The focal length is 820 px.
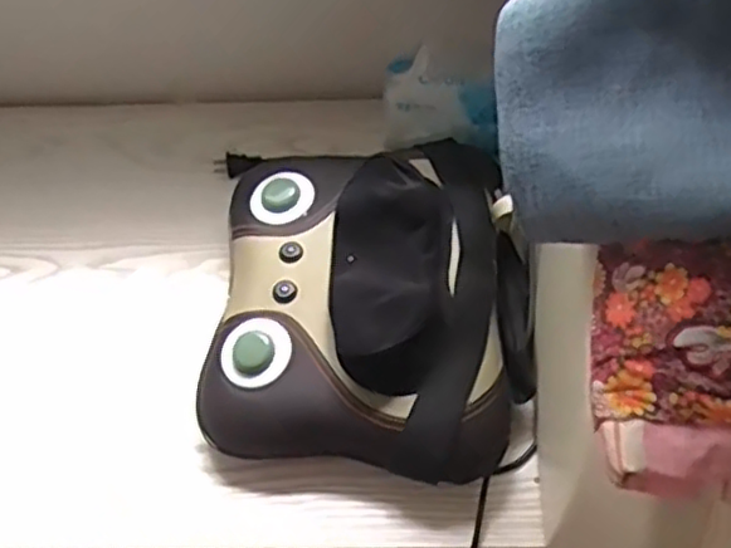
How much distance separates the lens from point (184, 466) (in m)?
0.851

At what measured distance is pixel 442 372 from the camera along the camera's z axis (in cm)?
65.7

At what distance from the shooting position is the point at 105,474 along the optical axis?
863mm

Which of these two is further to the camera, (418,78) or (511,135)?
(418,78)

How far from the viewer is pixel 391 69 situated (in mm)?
929

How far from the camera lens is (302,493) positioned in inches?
27.77

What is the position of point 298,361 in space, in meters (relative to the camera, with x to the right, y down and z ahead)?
(-0.055, 0.072, 0.675)

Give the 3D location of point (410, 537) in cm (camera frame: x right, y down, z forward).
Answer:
(3.7, 21.6, 67.0)

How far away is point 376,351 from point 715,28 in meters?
0.338

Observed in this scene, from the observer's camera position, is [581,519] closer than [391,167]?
Yes

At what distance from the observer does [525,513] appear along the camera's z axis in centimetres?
67.8

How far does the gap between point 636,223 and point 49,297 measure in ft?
2.034

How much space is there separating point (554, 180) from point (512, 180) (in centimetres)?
3.1

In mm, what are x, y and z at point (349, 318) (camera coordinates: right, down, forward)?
(-13, 36, 665)

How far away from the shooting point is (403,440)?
25.78 inches

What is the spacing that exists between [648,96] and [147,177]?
66.6cm

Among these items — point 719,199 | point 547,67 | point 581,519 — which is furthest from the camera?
point 581,519

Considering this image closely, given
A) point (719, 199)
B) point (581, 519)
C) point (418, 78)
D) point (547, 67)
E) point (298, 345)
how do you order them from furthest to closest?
point (418, 78)
point (298, 345)
point (581, 519)
point (547, 67)
point (719, 199)

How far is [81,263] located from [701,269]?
0.631 metres

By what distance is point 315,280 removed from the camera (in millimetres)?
719

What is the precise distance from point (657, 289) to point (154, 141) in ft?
2.298

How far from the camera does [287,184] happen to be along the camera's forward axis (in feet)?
2.564

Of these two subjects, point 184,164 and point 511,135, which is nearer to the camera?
point 511,135
